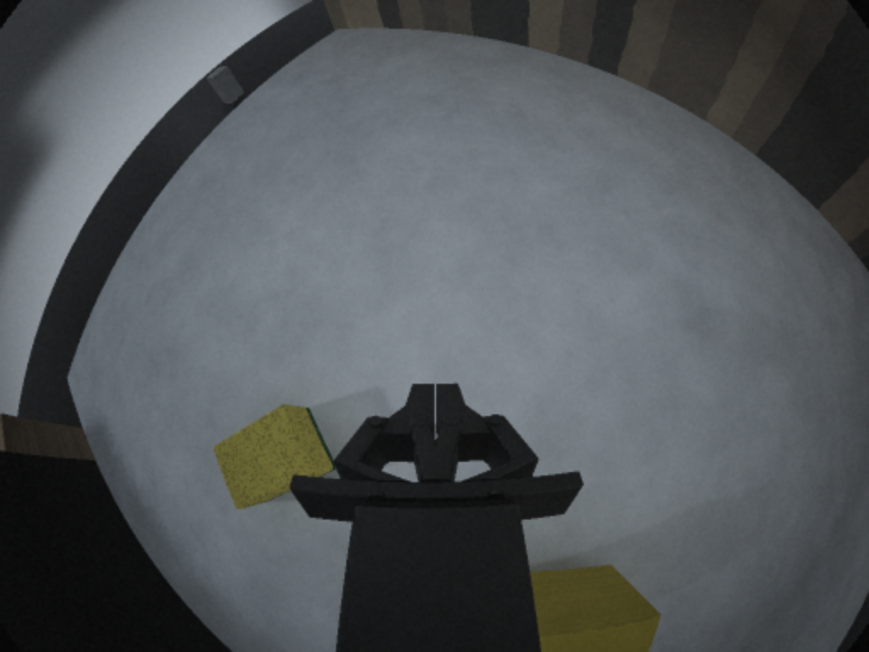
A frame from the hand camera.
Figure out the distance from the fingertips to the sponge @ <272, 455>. 15.3 cm.
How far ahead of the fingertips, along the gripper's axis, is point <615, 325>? 10.5 cm.
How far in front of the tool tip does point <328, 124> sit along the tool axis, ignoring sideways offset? 34.7 cm.
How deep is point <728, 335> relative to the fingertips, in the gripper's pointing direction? 8.2 cm.
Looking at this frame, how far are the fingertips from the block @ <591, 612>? 16.4 cm.
